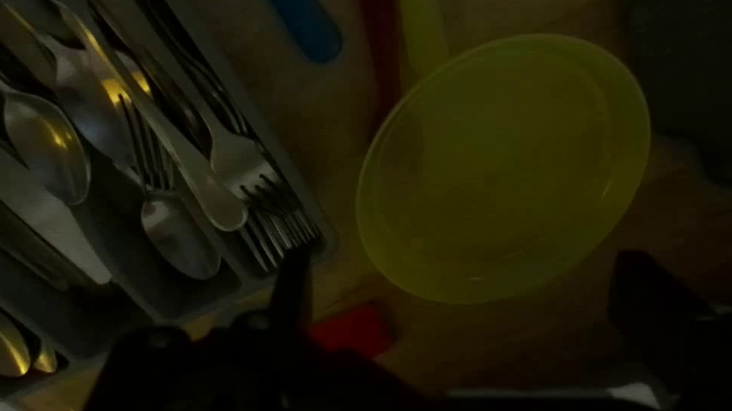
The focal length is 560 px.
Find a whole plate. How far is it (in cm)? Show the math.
Location: (503, 170)
Opposite edges: (390, 280), (614, 57)
Size in pixels = √((614 − 390)² + (280 − 57)²) = 316 px
Physical size ≈ 18.5 cm
Distance = focal length × physical size / size in pixels = 560 × 18.5 / 316 = 32.8 cm
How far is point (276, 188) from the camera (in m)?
0.298
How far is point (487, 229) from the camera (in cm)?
38.3
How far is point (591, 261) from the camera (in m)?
0.411
